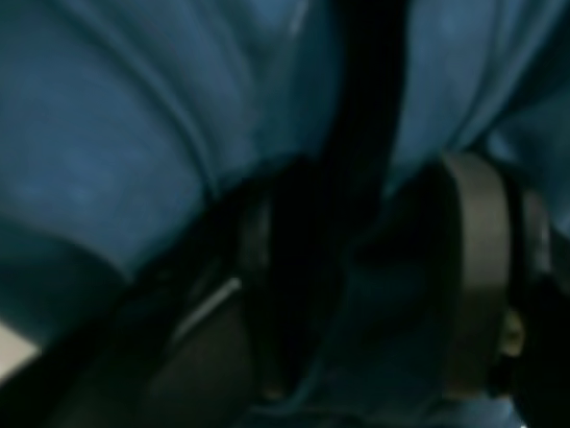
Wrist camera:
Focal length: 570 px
### How far does the surface at (x=499, y=243) lie from the point of view of this shot?
3.2 inches.

### Give an estimate of the distance between the surface at (x=398, y=274) and the surface at (x=388, y=214).
0.4 inches.

### What depth would a depth sensor at the camera report for the surface at (x=394, y=229)?
4.0 inches.

### Please tell me the depth of the surface at (x=339, y=101) as seen from the camera.
4.1 inches.

### Find the depth of the surface at (x=391, y=291).
4.0 inches.

### Please tell me the depth of the surface at (x=388, y=214) as seen from the camera.
3.9 inches.

### How far does the camera sit from the surface at (x=398, y=274)?
4.0 inches.

### Between the surface at (x=339, y=101) and the surface at (x=391, y=291), how far is it?
1.4 inches.

